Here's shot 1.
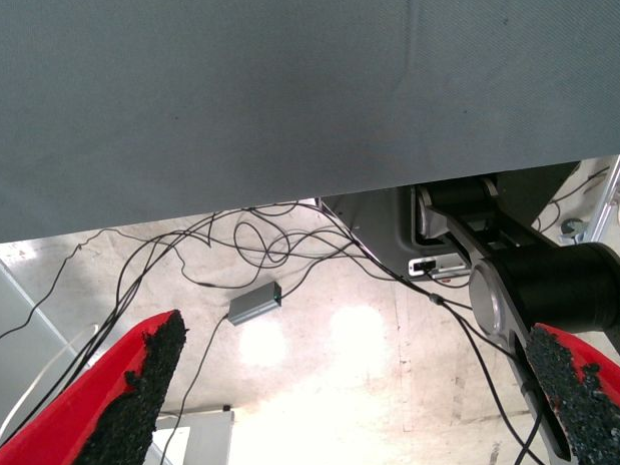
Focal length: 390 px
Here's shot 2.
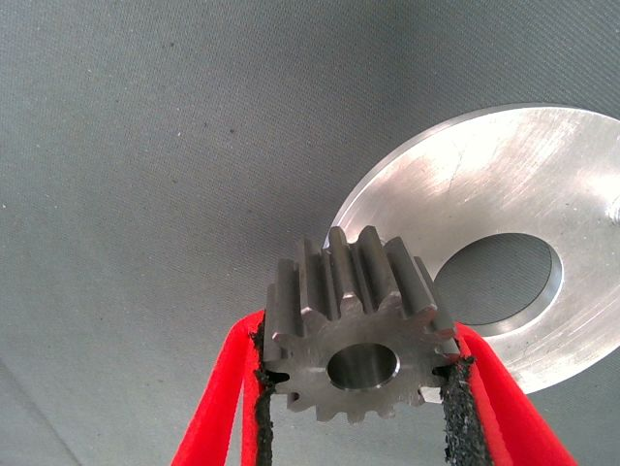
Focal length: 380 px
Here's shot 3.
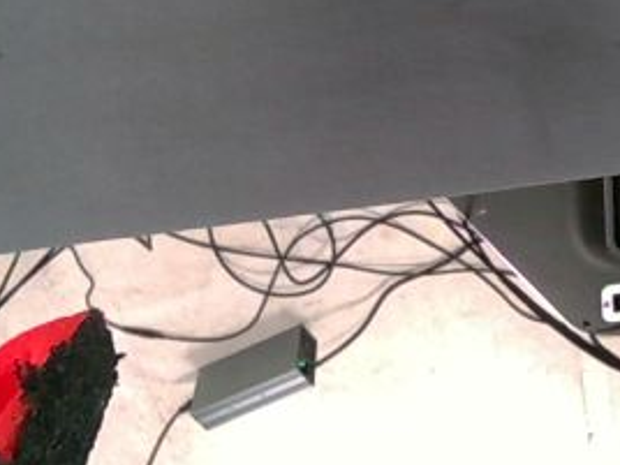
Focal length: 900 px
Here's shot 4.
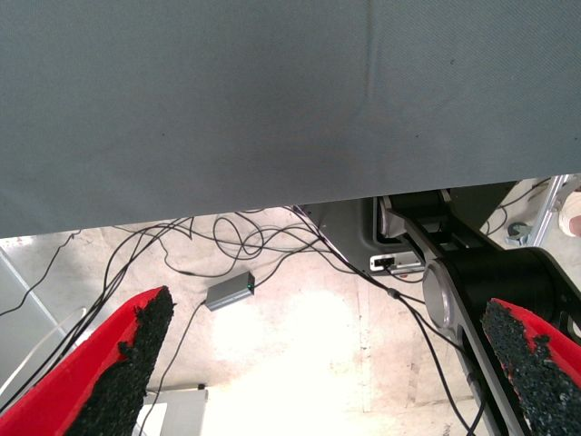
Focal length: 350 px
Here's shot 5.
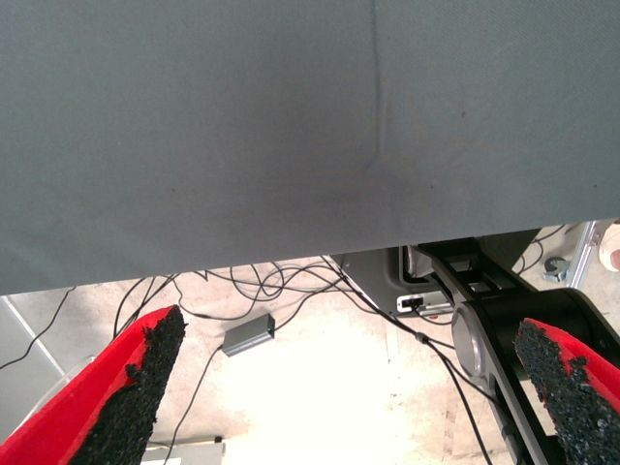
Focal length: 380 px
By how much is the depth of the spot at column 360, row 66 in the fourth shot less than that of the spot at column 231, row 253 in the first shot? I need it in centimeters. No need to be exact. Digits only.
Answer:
116
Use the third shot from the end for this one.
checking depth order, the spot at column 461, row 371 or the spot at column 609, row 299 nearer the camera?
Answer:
spot at column 609, row 299
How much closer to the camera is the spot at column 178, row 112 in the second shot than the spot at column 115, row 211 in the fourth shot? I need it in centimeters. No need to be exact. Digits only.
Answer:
12
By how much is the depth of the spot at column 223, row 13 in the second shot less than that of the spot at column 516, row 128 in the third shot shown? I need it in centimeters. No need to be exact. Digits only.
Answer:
13
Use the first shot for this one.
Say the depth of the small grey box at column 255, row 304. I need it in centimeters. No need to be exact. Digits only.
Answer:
139
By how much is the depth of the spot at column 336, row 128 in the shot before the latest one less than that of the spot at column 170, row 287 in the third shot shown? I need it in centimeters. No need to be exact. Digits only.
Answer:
122
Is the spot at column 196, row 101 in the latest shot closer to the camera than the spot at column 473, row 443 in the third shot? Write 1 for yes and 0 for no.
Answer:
1
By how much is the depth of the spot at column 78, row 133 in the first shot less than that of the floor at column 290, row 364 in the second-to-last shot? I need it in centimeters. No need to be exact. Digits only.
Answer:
160
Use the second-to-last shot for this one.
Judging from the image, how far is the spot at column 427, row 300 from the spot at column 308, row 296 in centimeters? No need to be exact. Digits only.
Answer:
96
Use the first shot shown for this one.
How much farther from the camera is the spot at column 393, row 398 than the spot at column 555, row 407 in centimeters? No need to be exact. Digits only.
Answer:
184
